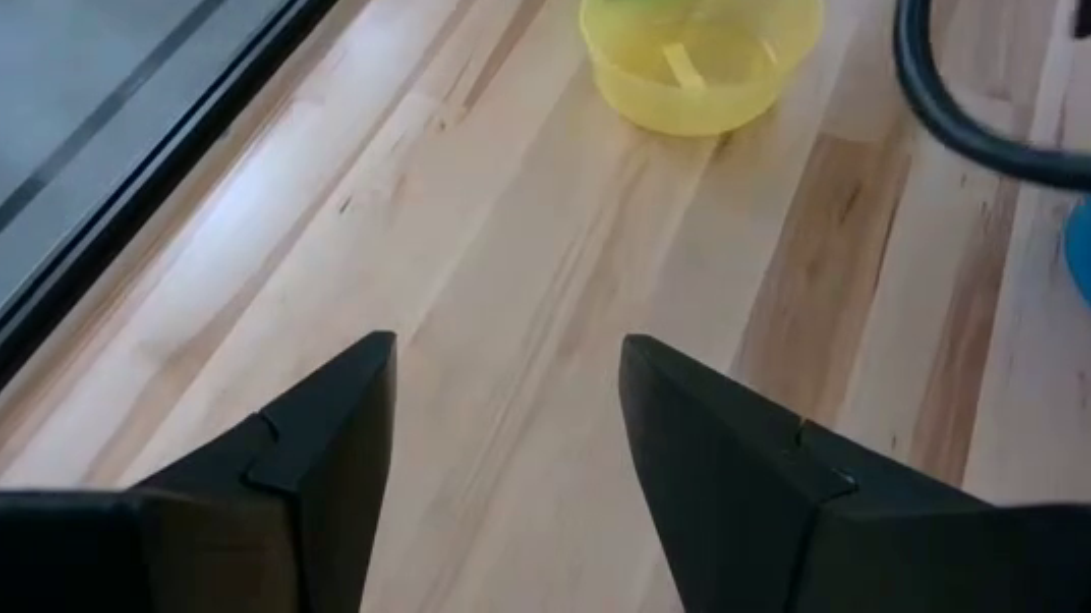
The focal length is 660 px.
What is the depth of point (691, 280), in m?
0.309
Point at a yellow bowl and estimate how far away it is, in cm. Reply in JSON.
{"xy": [701, 31], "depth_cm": 38.0}
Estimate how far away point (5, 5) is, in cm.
218.7
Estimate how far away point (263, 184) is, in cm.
38.7
